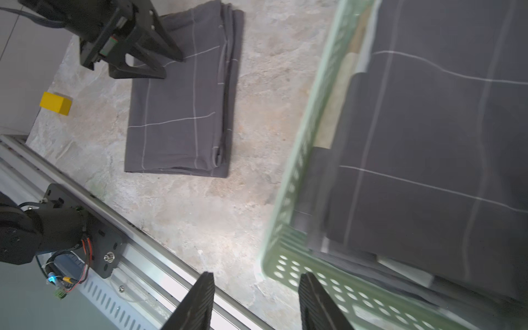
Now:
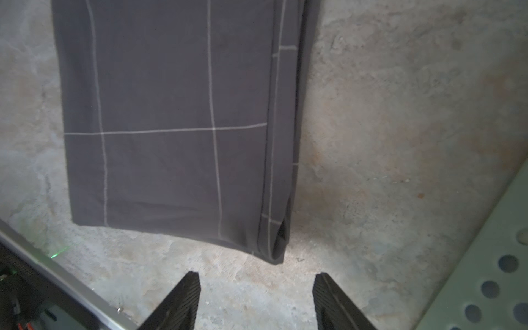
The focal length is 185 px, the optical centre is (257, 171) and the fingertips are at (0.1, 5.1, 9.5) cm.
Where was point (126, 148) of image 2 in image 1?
[155, 130]
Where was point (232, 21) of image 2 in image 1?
[202, 78]
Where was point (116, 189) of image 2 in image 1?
[149, 149]
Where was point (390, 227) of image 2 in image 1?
[274, 156]
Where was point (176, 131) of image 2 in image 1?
[178, 122]
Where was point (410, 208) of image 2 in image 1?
[281, 146]
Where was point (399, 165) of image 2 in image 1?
[273, 128]
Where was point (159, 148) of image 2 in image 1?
[171, 130]
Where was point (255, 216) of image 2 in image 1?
[210, 150]
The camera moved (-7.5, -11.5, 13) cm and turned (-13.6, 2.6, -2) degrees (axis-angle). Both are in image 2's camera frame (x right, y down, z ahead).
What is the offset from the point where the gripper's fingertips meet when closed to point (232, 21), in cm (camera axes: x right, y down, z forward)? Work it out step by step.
In image 1: (202, 78)
Lens distortion: small
With the camera's turn undone = (202, 78) rotated by (13.6, -2.6, 2) degrees = (187, 9)
Parallax in x = 187 − 232 = -45 px
Pixels from centre = 187 − 257 = -70 px
Depth = (focal length × move right − pixels from centre × move ahead) ÷ parallax = (185 × (-7.5) − (-70) × 13) ÷ (-45) = (-1387.5 − (-910)) ÷ (-45) = -477.5 ÷ (-45) = 10.6 cm
Right of the camera ≈ -1.5 cm
Down from the camera ≈ -8.0 cm
From the fingertips = (right, down, depth) − fingertips = (-1.5, -8.0, 10.6) − (0.1, 5.1, 9.5) = (-1.6, -13.1, 1.1) cm
Would closing now pinch that exact spot? no
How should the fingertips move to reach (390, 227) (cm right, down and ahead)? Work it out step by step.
In image 1: (274, 156)
Lens distortion: small
With the camera's turn undone = (274, 156) rotated by (13.6, -2.6, 2) degrees = (267, 111)
Parallax in x = 267 − 390 = -123 px
Pixels from centre = 267 − 257 = 10 px
Depth = (focal length × move right − pixels from centre × move ahead) ÷ parallax = (185 × (-7.5) − 10 × 13) ÷ (-123) = (-1387.5 − 130) ÷ (-123) = -1517.5 ÷ (-123) = 12.3 cm
Right of the camera ≈ 8.8 cm
Down from the camera ≈ 3.5 cm
From the fingertips = (right, down, depth) − fingertips = (8.8, 3.5, 12.3) − (0.1, 5.1, 9.5) = (8.7, -1.6, 2.8) cm
Would closing now pinch that exact spot? no
